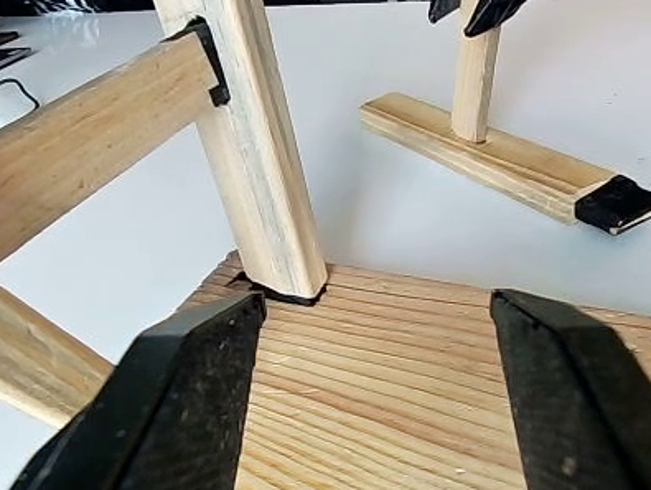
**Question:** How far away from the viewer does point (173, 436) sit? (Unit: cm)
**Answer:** I'd estimate 6.4 cm.

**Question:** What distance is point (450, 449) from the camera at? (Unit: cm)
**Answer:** Around 17.3 cm.

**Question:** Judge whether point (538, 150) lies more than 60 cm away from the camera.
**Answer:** No.

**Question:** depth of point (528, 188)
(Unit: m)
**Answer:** It's 0.292 m away.

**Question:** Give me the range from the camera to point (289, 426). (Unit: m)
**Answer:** The camera is 0.196 m from point (289, 426).

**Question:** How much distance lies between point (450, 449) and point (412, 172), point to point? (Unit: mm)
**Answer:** About 215 mm.

